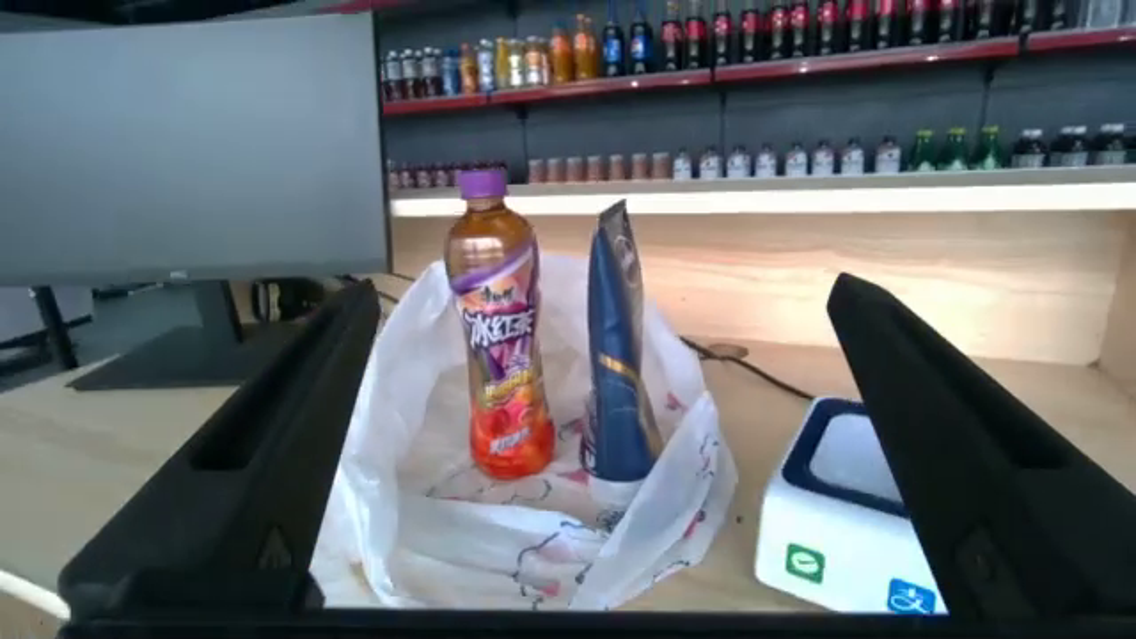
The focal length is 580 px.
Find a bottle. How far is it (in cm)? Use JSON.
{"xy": [490, 240], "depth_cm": 37.3}
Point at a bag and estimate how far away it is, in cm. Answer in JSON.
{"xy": [458, 540], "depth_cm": 35.4}
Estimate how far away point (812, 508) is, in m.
0.288
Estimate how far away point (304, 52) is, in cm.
61.3
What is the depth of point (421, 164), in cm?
215.6
